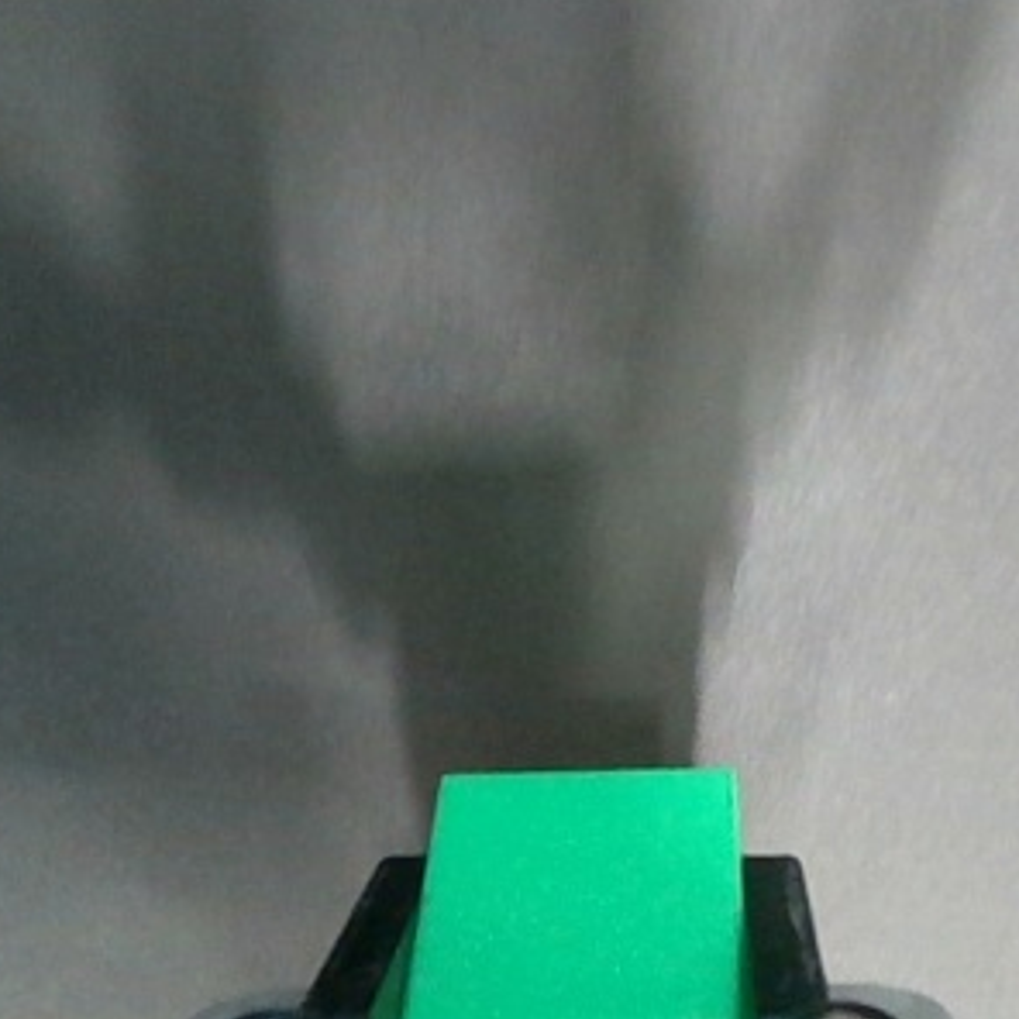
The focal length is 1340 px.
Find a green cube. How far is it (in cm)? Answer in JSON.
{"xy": [576, 1006], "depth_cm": 12.8}
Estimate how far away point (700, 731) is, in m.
0.186
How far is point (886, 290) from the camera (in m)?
0.148
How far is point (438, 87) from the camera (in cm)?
13.3
